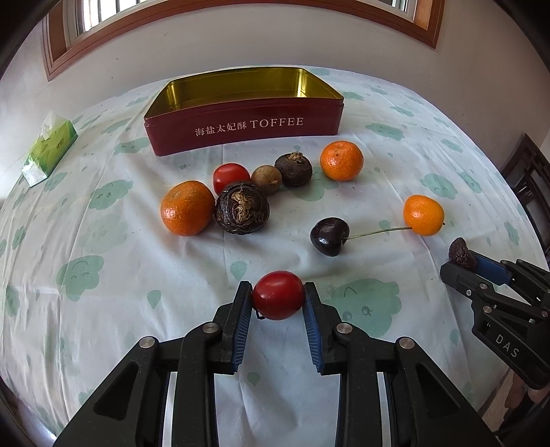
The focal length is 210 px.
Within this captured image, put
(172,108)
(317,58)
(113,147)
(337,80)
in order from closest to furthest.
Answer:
(113,147)
(172,108)
(337,80)
(317,58)

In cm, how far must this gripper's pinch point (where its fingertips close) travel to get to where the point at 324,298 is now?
3.3

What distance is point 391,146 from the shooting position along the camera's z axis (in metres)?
0.24

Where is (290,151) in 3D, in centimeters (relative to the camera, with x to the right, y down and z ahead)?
(1.6, -8.8, 21.5)

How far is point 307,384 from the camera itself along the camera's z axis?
10.1 cm

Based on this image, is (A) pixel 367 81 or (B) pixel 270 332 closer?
(B) pixel 270 332

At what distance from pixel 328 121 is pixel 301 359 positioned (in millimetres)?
244

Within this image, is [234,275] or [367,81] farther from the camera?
[367,81]

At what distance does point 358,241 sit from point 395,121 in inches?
11.38

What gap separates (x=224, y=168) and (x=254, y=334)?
12.4 cm

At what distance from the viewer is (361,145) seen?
0.23 m

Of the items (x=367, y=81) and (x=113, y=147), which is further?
(x=367, y=81)

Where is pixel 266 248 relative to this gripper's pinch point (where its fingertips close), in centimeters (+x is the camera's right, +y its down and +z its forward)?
(-0.7, -2.4, 2.1)

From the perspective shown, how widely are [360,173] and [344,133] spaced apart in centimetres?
8.2

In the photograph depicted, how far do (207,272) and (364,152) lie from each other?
216 mm

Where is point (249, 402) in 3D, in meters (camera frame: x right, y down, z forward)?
(-0.015, 0.098, 0.093)

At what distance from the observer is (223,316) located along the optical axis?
85mm

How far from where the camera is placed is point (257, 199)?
143mm

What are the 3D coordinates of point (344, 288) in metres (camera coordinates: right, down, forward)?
(0.047, 0.038, 0.137)

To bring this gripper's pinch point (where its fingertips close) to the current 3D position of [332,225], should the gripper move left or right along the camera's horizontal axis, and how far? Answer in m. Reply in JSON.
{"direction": "right", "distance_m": 0.038}

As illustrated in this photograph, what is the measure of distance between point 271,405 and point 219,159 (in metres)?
0.22

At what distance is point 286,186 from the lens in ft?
0.61

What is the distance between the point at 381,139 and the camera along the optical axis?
252mm

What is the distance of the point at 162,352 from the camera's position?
63 mm

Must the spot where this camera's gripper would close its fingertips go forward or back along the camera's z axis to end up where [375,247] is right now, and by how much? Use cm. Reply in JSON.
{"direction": "forward", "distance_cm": 2.5}

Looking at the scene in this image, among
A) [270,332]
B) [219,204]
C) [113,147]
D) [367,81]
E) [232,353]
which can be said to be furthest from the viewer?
[367,81]

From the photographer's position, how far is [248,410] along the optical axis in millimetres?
89
